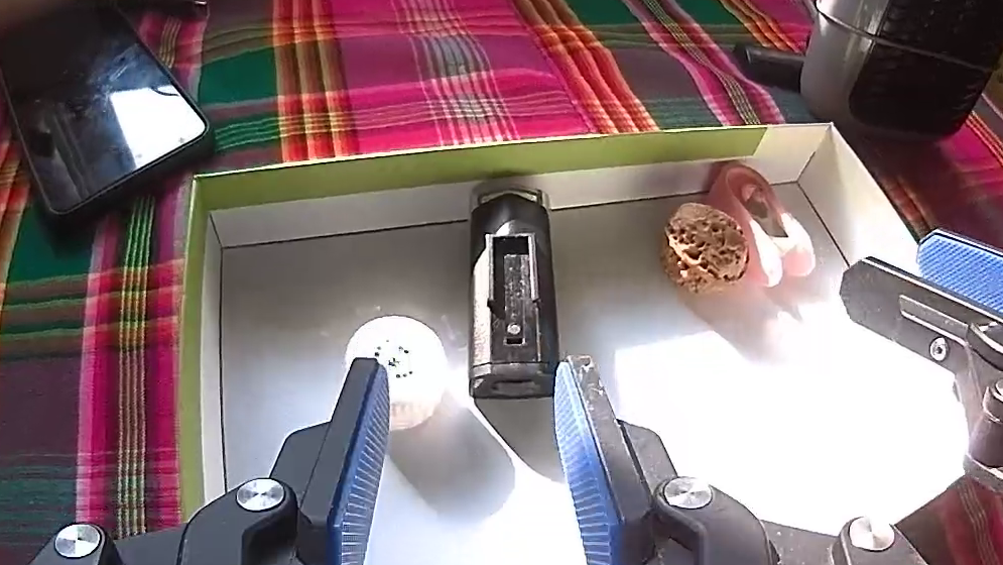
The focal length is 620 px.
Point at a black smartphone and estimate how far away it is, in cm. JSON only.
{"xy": [99, 107], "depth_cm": 22.8}
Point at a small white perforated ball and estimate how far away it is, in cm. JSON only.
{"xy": [406, 354], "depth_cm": 16.1}
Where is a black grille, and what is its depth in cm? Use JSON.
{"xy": [915, 16], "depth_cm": 21.8}
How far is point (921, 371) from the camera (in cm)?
18.9
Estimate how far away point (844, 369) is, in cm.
18.9
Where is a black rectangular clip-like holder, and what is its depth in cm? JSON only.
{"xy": [512, 299], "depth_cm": 17.4}
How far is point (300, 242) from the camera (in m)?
0.203
